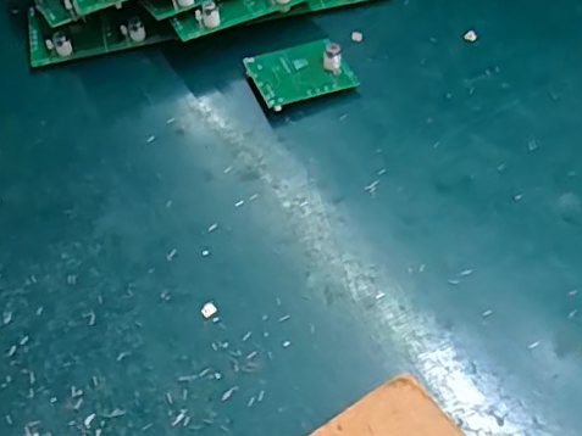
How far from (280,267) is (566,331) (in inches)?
5.01

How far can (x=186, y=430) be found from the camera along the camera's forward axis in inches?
11.37

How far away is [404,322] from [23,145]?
0.751 ft

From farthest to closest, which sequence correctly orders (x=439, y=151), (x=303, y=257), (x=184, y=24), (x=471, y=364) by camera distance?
(x=184, y=24) → (x=439, y=151) → (x=303, y=257) → (x=471, y=364)

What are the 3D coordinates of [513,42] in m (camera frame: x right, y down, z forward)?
(0.130, -0.103, 0.424)

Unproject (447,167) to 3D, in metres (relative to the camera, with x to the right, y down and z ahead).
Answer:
(0.080, -0.026, 0.369)

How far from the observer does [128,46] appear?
44.0cm

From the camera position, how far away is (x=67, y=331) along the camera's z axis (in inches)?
12.61

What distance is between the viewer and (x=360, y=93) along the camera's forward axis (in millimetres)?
409

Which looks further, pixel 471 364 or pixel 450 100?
pixel 450 100

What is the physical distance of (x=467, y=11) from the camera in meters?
0.446

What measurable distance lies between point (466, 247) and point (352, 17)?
18.6 cm

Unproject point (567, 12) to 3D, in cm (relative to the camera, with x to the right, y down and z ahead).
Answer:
(16.7, -12.4, 43.8)

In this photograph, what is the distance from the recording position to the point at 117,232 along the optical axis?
35.4 cm

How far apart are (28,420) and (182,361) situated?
6.7 centimetres

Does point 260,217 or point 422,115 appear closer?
point 260,217

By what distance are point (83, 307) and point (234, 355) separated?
7.5 cm

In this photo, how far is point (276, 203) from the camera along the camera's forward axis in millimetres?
360

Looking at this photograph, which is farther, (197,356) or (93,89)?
(93,89)

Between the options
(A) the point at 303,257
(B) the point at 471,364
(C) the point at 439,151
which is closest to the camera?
(B) the point at 471,364

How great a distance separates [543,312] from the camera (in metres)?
0.314

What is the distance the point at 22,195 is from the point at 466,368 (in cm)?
23.6

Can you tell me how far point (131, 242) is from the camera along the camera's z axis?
0.348m
